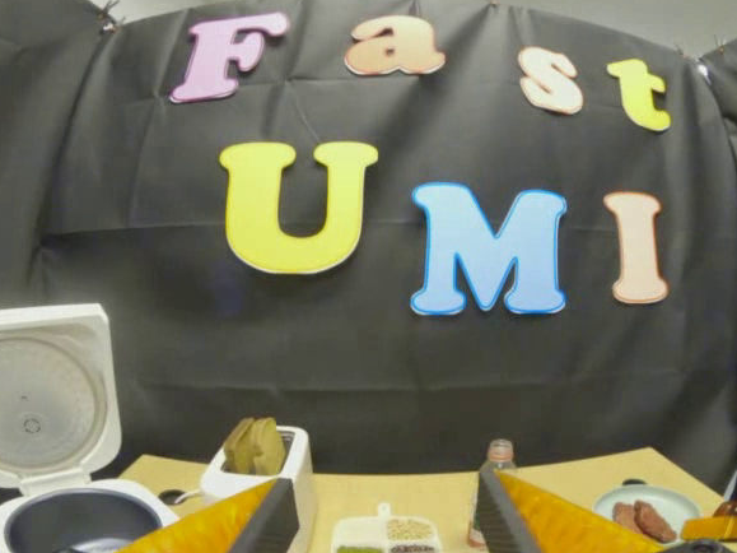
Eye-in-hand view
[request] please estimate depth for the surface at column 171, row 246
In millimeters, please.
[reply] 864 millimeters
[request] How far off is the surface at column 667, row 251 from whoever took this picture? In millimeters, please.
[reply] 851 millimeters
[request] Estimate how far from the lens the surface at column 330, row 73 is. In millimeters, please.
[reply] 907 millimeters
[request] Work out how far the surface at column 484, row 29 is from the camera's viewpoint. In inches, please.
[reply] 35.8 inches
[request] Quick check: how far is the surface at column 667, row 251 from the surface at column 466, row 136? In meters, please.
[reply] 0.624 meters
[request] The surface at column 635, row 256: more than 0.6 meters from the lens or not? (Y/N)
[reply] Y
